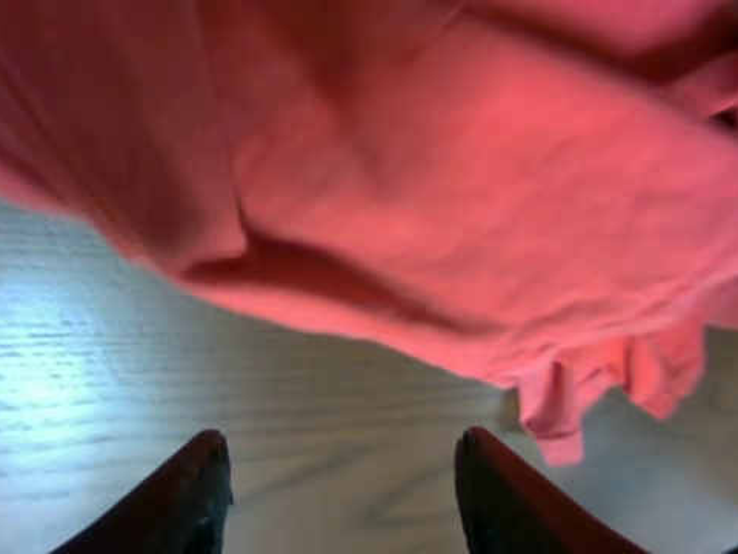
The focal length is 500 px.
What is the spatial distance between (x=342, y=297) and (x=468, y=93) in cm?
7.8

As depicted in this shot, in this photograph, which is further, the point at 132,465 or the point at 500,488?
the point at 132,465

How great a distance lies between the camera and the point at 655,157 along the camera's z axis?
188mm

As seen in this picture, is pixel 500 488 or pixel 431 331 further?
pixel 431 331

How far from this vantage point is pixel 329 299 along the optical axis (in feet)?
0.56

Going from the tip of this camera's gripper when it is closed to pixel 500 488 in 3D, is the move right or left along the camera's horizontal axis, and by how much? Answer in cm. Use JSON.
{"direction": "right", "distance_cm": 2.5}

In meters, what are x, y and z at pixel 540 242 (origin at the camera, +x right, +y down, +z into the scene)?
(0.066, -0.013, 0.197)

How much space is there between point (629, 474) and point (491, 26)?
374 mm

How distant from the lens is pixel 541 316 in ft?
0.72

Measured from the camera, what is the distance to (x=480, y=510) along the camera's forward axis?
0.268 ft

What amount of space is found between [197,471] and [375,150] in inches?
4.38

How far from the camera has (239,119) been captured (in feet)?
0.45

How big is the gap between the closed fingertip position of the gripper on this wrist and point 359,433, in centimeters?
13.4

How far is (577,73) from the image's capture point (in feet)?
0.53

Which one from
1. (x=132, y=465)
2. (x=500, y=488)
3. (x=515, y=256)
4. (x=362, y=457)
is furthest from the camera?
(x=362, y=457)

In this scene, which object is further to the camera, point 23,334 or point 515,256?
point 515,256

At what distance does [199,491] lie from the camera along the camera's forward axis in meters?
0.07

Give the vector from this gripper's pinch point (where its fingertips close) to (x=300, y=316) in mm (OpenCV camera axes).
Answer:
(-18, -21, 75)

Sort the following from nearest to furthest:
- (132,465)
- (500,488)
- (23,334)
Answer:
(500,488) < (23,334) < (132,465)

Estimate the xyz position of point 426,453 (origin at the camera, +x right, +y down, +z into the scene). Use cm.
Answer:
(2.9, 8.9, 25.4)

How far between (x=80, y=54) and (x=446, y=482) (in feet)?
0.83

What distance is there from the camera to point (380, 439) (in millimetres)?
233

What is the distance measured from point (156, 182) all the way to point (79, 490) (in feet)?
0.37

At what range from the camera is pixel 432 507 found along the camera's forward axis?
0.28 m

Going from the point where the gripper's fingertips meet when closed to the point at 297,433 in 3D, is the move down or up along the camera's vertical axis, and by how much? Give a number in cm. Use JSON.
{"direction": "down", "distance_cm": 3.1}

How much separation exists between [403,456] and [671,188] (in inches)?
6.49

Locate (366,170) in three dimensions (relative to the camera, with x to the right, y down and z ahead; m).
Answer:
(-0.001, -0.034, 0.158)
